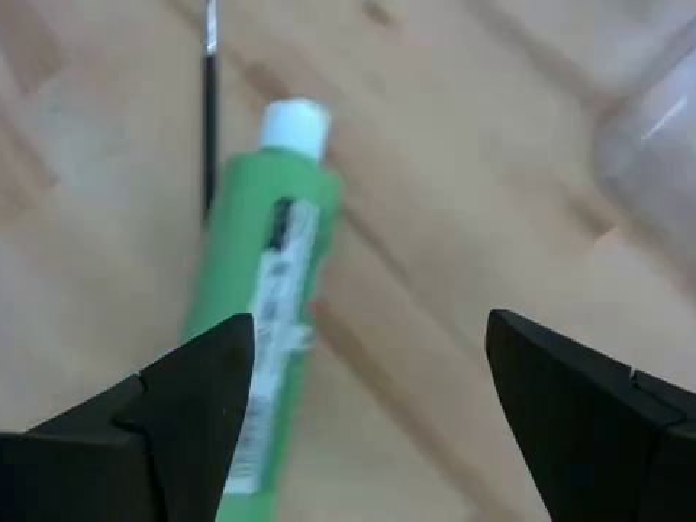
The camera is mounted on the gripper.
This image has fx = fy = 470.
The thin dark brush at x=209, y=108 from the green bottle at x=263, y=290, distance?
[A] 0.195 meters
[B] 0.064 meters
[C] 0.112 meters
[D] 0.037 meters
[C] 0.112 meters
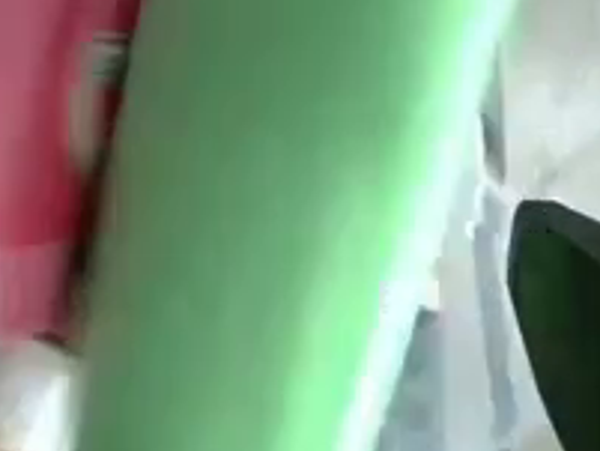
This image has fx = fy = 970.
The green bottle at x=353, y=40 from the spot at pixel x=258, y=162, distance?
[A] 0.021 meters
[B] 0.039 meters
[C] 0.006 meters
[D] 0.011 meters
[A] 0.021 meters
